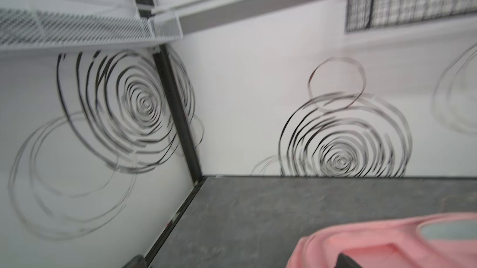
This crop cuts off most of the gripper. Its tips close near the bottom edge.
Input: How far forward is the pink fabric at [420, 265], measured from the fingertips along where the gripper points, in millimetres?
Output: Ignoring sideways offset, the pink fabric at [420, 265] is ahead of the fingertips along the gripper's pointing direction by 73 millimetres.
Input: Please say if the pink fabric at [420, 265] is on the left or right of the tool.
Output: To grasp the pink fabric at [420, 265], the jaws have to slide right.
